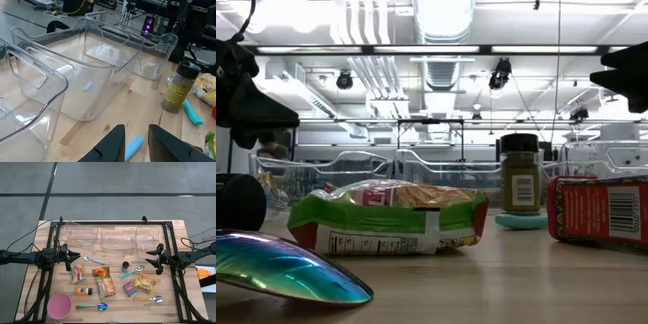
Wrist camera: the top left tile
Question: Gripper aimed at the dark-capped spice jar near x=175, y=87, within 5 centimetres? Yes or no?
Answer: No

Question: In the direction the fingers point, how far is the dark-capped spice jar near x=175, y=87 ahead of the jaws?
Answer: Roughly 10.5 inches

